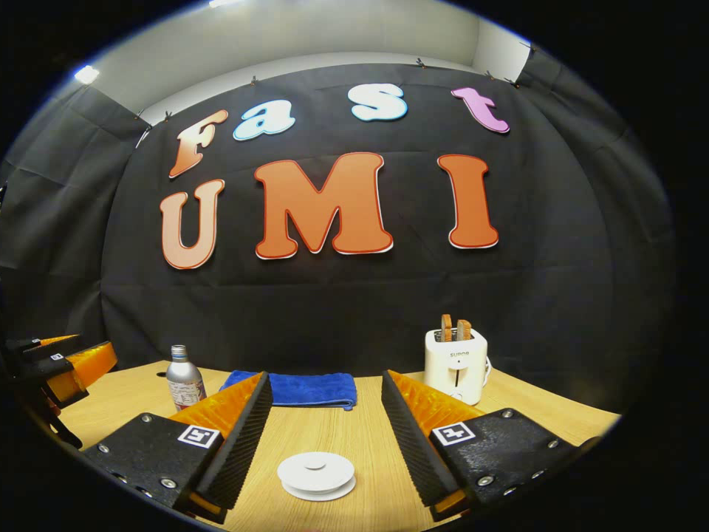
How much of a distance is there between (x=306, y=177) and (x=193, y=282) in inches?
19.31

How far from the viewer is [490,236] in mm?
559

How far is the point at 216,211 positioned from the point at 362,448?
759 millimetres

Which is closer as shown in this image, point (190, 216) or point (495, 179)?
point (495, 179)

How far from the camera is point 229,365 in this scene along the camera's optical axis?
1.932 feet

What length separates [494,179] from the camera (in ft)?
1.811

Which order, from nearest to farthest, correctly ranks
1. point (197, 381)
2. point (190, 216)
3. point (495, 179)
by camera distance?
point (197, 381), point (495, 179), point (190, 216)

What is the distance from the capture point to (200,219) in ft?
1.975

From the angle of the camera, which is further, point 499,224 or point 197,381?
point 499,224

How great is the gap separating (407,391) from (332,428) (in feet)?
1.166

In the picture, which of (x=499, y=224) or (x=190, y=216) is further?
(x=190, y=216)

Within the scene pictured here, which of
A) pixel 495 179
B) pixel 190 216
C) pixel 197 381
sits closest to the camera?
pixel 197 381

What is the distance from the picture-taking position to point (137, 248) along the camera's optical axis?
1.995ft

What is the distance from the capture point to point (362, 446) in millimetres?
279

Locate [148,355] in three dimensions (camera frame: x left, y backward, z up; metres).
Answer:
(0.779, -0.580, -0.397)

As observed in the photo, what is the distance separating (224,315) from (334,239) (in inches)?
15.92

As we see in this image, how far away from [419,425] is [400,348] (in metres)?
0.544

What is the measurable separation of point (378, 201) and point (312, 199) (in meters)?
0.172

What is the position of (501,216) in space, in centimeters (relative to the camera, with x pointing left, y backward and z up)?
(-41.7, -55.2, 15.5)

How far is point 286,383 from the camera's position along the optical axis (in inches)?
20.34

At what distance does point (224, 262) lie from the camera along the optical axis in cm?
59.6

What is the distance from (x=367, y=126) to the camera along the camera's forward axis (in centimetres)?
59.1

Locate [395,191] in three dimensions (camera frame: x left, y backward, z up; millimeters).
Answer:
(-111, -581, 220)
